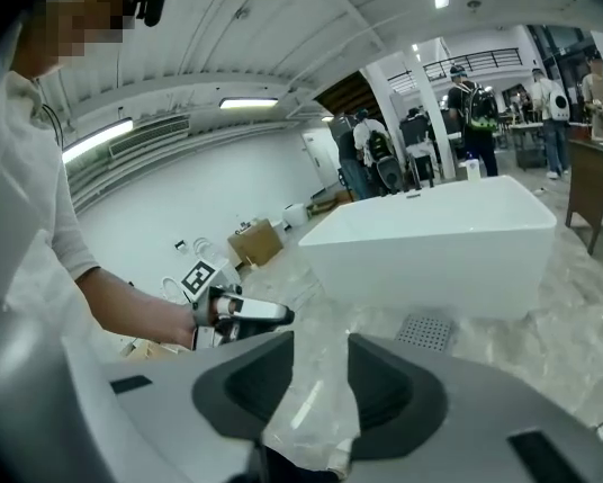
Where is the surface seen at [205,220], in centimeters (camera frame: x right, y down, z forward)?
(-183.2, -41.3, 305.9)

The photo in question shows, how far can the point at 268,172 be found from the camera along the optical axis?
4102mm

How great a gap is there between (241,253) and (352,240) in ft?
8.996

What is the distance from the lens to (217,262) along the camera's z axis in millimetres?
2785

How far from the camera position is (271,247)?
123.53 inches

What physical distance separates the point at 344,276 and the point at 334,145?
6.594 m

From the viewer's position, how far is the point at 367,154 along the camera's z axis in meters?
2.122

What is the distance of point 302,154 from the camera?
4.954 m

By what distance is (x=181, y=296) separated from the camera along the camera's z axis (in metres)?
2.358

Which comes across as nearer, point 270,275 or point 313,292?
point 313,292

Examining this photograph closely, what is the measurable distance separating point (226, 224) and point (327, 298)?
8.904ft

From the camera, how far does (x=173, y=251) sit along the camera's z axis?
8.671 ft

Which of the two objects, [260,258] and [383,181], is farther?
[260,258]

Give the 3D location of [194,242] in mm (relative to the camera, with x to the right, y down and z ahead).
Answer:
(-1925, 6, 2831)

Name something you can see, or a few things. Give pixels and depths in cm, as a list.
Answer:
- mat (426, 331): 72.7 cm

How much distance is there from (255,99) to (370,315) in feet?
11.241

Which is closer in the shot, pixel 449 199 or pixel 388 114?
pixel 449 199

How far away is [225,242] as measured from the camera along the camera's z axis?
10.821 ft
